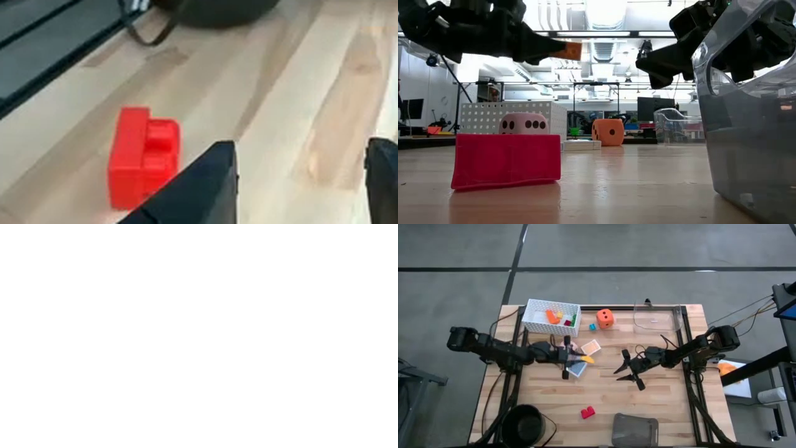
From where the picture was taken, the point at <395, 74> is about 395 mm away.
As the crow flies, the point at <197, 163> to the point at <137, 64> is 376 mm.
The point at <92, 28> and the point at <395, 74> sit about 309 mm from each other.
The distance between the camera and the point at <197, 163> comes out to 95 mm.
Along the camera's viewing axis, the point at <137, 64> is 463 mm out.
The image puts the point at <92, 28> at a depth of 538 mm.
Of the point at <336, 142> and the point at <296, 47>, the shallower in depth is the point at <336, 142>.
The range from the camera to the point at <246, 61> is 443 mm.
